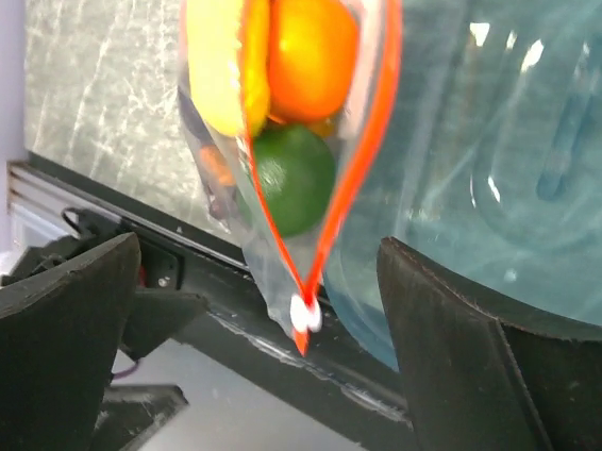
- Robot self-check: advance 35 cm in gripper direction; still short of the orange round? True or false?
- False.
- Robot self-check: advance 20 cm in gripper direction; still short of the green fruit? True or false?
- False.
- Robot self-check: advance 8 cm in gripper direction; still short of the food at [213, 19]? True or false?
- True.
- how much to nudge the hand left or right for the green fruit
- Right: 2.1 cm.
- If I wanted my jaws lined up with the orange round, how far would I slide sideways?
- Right: 3.0 cm.
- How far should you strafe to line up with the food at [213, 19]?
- Left: 2.7 cm.
